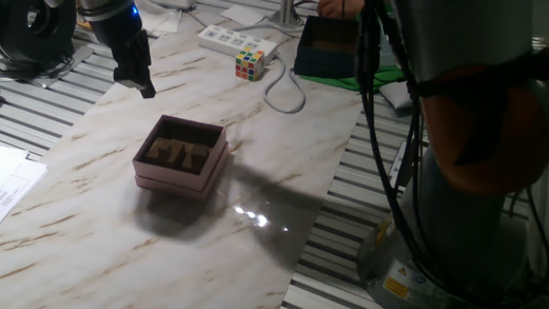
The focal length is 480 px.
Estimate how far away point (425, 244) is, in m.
0.68
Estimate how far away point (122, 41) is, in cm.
73.4
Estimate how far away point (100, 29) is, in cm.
72.0
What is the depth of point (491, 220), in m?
0.66
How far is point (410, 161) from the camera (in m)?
0.71
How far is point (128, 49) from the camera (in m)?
0.76
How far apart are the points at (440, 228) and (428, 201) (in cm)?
4.0
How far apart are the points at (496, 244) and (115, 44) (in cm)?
62.4
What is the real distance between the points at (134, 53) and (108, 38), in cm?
5.1
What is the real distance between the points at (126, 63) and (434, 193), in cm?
50.1
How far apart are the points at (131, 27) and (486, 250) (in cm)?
60.3
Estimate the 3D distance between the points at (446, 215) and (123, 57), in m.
0.52
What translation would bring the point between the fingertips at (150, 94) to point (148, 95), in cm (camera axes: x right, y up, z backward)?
-0.1, -0.6, 2.2
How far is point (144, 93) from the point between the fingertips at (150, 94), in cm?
2.5
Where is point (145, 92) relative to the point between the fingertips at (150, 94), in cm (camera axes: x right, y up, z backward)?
-0.4, -0.2, 2.6
